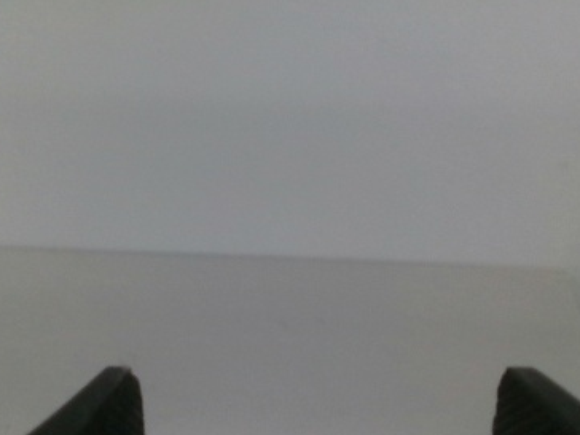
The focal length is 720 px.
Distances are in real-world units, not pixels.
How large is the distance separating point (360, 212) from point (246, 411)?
21.6 cm

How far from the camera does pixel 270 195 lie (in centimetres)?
65.5

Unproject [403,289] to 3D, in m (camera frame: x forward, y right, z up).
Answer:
(0.668, 0.105, -0.066)

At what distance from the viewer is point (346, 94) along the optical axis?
1.982 ft

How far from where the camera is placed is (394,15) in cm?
57.0

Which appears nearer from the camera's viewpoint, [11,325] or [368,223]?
[11,325]

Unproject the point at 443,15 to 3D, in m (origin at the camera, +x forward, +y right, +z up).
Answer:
(0.570, 0.120, 0.158)

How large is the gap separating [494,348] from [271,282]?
20.4 centimetres

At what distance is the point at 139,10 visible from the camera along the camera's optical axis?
1.878 feet

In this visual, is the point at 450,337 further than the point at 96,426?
Yes

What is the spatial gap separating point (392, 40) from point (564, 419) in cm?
51.5

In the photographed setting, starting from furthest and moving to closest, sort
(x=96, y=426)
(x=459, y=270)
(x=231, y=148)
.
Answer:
(x=459, y=270)
(x=231, y=148)
(x=96, y=426)

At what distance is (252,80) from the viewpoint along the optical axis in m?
0.60

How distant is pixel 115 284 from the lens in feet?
2.16

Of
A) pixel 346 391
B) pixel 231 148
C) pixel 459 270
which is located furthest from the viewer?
pixel 459 270

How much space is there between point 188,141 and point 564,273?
0.37 m

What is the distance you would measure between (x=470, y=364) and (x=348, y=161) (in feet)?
0.65

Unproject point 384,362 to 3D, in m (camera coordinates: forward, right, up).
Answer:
(0.591, 0.078, -0.119)

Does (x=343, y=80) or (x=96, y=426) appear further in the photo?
(x=343, y=80)

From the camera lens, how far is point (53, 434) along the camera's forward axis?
0.09m

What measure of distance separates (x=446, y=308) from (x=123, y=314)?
0.942 feet

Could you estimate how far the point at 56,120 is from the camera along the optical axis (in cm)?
62.3

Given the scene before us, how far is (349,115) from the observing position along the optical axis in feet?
2.01
